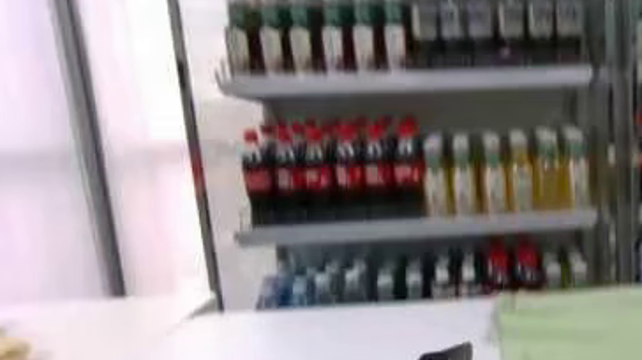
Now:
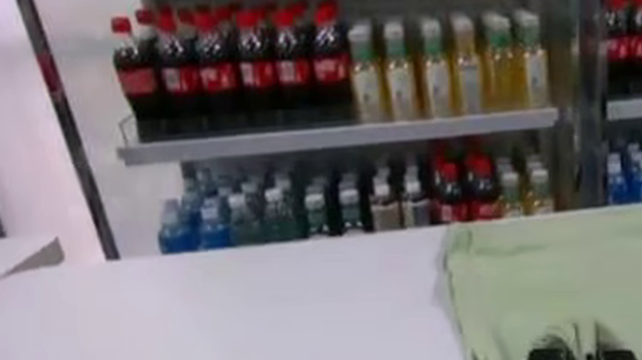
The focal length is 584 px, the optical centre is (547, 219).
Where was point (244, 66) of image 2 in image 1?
[339, 169]
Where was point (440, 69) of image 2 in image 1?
[497, 175]
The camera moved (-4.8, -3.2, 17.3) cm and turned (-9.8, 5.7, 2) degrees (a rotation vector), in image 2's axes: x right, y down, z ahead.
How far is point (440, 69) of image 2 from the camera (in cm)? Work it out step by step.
Match in image 1: (497, 175)
Lens distortion: small
Without the rotation = (497, 175) rotated by (9.8, -5.7, -2) degrees = (432, 74)
Disparity in x = 432 - 440 = -8 px, too small to triangulate
Estimated depth ≈ 124.3 cm
